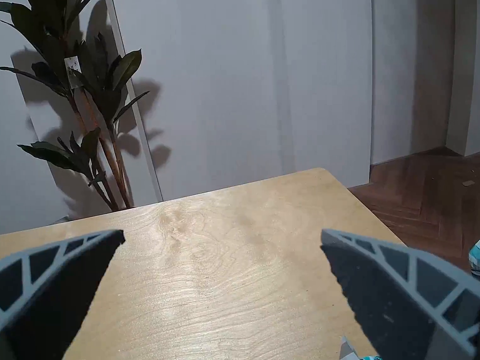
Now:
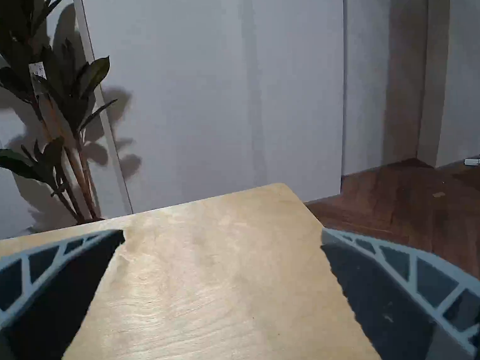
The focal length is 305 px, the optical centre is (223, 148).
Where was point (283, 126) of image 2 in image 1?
[311, 115]
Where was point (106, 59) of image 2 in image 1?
[138, 52]
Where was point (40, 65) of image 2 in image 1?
[74, 59]
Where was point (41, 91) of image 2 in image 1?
[76, 84]
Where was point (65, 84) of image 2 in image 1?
[99, 78]
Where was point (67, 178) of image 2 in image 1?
[102, 168]
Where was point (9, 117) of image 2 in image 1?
[44, 111]
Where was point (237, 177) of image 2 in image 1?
[264, 166]
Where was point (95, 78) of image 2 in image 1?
[127, 70]
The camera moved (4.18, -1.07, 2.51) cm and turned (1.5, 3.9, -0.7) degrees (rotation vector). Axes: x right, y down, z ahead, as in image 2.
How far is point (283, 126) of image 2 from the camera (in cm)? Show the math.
Same point in image 1: (311, 115)
Lens distortion: small
Without the rotation = (311, 115) rotated by (-1.5, -3.9, 0.7) degrees = (289, 124)
Disparity in x = 289 - 283 = 6 px, too small to triangulate
Depth ≈ 166.4 cm
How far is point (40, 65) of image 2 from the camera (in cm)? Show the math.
Same point in image 1: (74, 59)
Lens distortion: too large to triangulate
Depth ≈ 115.0 cm
